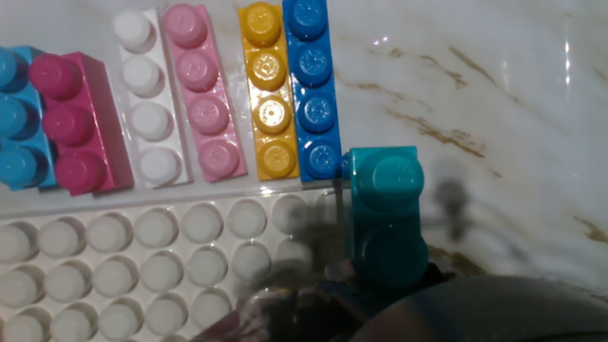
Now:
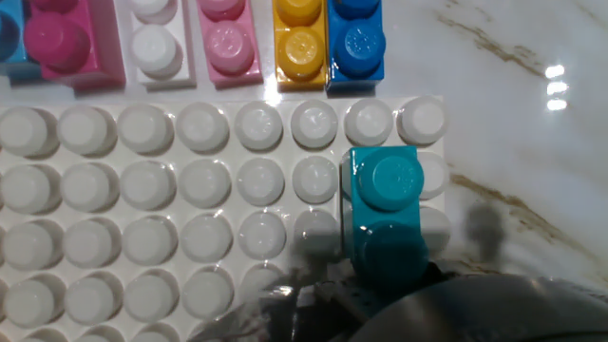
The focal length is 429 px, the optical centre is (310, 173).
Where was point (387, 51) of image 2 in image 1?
[347, 142]
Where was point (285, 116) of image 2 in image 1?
[267, 207]
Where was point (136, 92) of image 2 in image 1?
[144, 189]
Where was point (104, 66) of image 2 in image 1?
[118, 181]
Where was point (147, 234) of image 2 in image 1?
[163, 312]
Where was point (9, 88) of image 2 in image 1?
[38, 194]
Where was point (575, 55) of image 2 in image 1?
[502, 134]
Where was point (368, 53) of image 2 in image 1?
[328, 165]
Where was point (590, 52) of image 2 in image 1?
[515, 130]
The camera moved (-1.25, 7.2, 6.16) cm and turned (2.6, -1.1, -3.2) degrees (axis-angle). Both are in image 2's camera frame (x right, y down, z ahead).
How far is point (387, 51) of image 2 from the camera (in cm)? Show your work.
In image 1: (347, 142)
Lens distortion: small
With the camera's turn undone = (347, 142) rotated by (-2.6, 1.1, 3.2) degrees = (356, 164)
Parallax in y = 164 − 51 = 113 px
Pixels from centre = 164 − 173 = -9 px
Depth = (focal length × move down − pixels from centre × move ahead) / parallax = (429 × 7.2 − (-9) × 6.16) / 113 = (3088.8 − (-55.44)) / 113 = 3144.24 / 113 = 27.8 cm
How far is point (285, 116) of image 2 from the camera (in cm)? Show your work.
In image 1: (267, 207)
Lens distortion: small
With the camera's turn undone = (267, 207) rotated by (-2.6, 1.1, 3.2) degrees = (273, 224)
Parallax in y = 224 − 116 = 108 px
Pixels from centre = 224 − 173 = 51 px
Depth = (focal length × move down − pixels from centre × move ahead) / parallax = (429 × 7.2 − 51 × 6.16) / 108 = (3088.8 − 314.16) / 108 = 2774.64 / 108 = 25.7 cm
